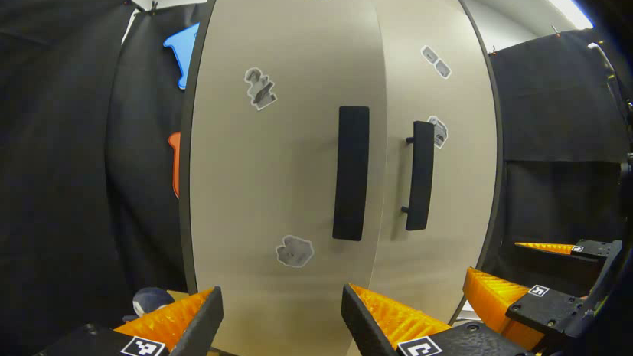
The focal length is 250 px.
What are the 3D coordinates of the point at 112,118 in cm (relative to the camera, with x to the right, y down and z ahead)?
(-45.2, -15.9, 39.2)

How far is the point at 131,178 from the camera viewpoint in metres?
0.425

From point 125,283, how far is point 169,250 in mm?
159

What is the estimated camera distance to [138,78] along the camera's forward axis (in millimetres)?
427

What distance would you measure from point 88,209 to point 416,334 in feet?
1.861

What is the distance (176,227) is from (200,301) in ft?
1.516

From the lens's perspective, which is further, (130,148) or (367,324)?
(130,148)

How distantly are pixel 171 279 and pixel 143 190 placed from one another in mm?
263

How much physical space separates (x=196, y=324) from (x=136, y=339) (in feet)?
0.109

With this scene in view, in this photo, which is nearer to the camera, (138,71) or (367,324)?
(367,324)

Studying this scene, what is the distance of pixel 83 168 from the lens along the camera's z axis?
32.6 centimetres

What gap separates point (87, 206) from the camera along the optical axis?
33.2 centimetres

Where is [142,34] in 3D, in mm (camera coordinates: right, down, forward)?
(-451, -454, 424)

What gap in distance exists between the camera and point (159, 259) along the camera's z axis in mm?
466

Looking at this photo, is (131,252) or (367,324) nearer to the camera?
(367,324)

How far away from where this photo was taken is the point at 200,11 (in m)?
0.482

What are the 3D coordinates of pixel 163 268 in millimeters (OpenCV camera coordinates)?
(-365, 250, 471)

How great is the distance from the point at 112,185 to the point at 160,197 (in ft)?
0.400

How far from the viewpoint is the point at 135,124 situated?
0.428m

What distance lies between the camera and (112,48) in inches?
13.41

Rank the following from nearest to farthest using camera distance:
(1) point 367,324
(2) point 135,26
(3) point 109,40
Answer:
1. (1) point 367,324
2. (3) point 109,40
3. (2) point 135,26

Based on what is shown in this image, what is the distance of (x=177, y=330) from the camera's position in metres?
0.076

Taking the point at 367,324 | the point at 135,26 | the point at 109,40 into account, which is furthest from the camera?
the point at 135,26
